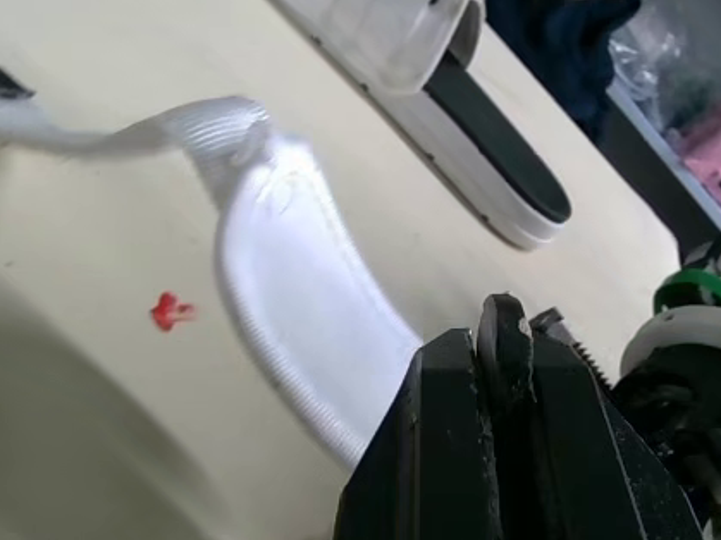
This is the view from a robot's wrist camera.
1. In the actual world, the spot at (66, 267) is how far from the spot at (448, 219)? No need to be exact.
211 millimetres.
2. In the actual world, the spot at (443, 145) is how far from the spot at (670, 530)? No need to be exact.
315 millimetres.
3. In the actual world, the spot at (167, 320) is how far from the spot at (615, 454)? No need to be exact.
139 millimetres.
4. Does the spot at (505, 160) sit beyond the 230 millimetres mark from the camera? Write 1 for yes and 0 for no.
1
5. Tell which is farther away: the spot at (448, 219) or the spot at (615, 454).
The spot at (448, 219).
